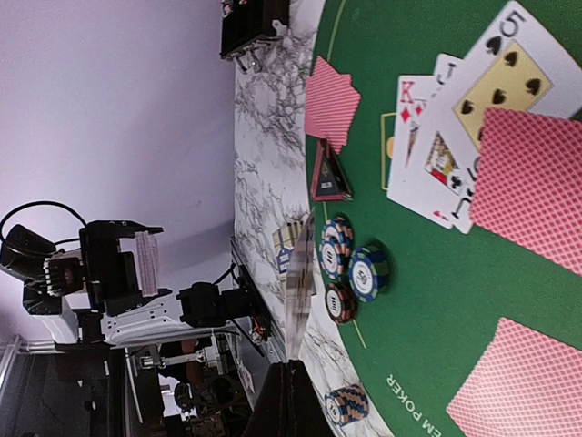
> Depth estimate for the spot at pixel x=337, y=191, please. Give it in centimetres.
approx. 26.9 cm
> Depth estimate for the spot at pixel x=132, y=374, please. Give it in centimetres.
approx. 95.8 cm
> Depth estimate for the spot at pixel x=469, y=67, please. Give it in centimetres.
approx. 13.7 cm
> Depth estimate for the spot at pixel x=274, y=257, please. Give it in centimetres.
approx. 49.7 cm
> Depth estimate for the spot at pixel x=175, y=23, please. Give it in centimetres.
approx. 56.4 cm
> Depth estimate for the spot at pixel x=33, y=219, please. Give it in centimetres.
approx. 59.6 cm
